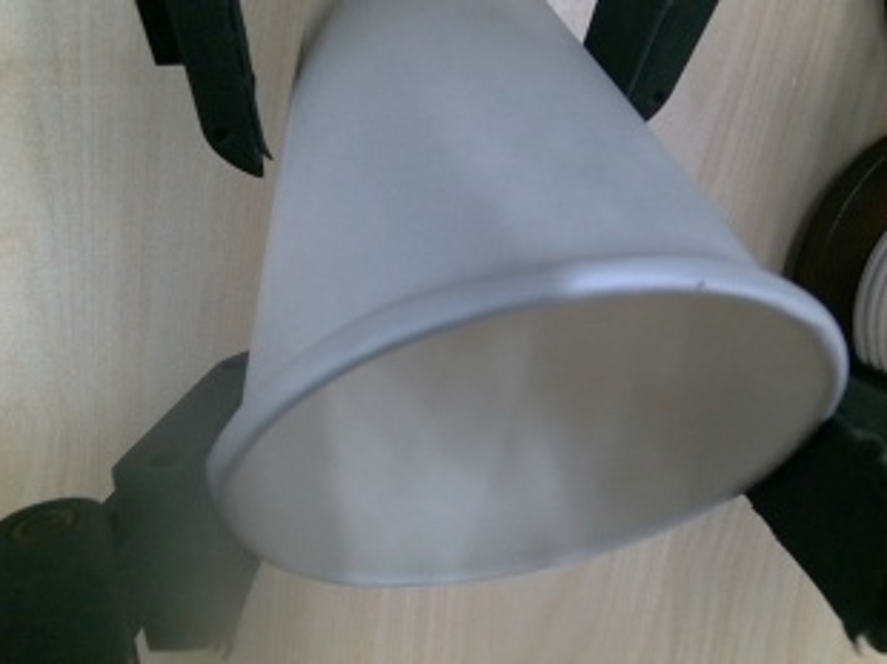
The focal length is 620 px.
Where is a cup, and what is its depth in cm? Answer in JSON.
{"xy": [482, 287], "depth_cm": 4.8}
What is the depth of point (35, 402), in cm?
18.1
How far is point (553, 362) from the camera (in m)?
0.09
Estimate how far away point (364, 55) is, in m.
0.08
